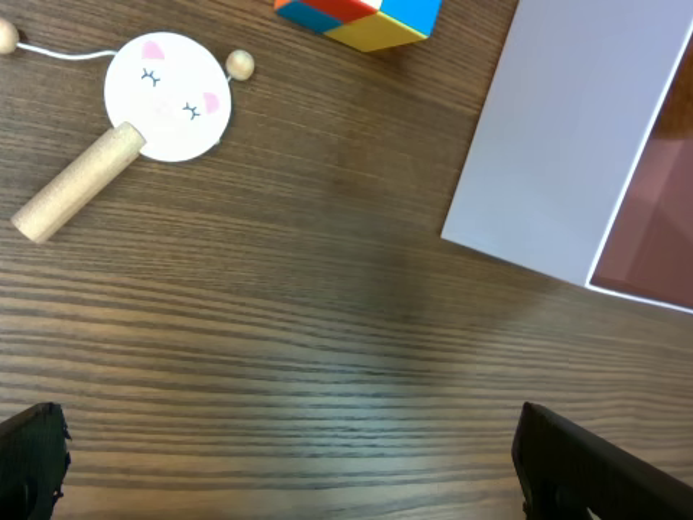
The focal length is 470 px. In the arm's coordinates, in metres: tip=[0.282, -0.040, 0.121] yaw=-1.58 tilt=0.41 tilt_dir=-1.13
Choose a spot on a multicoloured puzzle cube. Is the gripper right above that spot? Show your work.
Multicoloured puzzle cube: at (373, 23)
Going straight down, the gripper lands at: (182, 255)
Error right in the picture ≈ 0.073 m
Error up in the picture ≈ 0.098 m
Picture right, in the arm's axes = (cos(yaw), sin(yaw)) = (cos(-1.58), sin(-1.58)) = (-0.009, -1.000)
Picture up, in the arm's axes = (-sin(yaw), cos(yaw)) = (1.000, -0.009)
Move = error right × picture right + error up × picture up = 0.073 × (-0.009, -1.000) + 0.098 × (1.000, -0.009) = (0.097, -0.074) m
New position = tip + move = (0.282, -0.040) + (0.097, -0.074) = (0.379, -0.114) m
Length of the move = √(0.097² + (-0.074)²) = 0.122 m
Lined up (within 0.02 m)? 0.122 ≥ 0.02, so no
